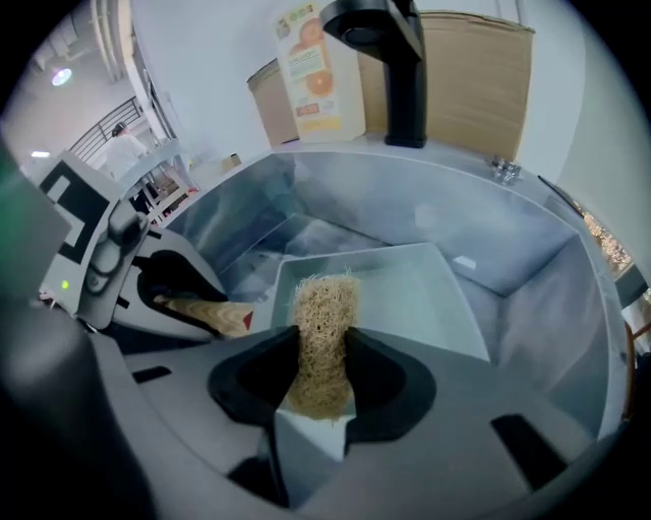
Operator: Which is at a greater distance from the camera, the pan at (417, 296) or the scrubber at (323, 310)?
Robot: That's the pan.
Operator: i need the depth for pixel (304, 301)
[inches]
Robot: Approximately 4.0 inches.
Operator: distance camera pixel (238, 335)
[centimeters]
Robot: 13.2 centimeters from the camera.
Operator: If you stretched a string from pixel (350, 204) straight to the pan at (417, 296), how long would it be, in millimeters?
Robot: That's roughly 155 millimeters.
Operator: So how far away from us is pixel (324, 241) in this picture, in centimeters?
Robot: Estimated at 26.1 centimeters.
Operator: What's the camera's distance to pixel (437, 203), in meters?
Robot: Depth: 0.135 meters.
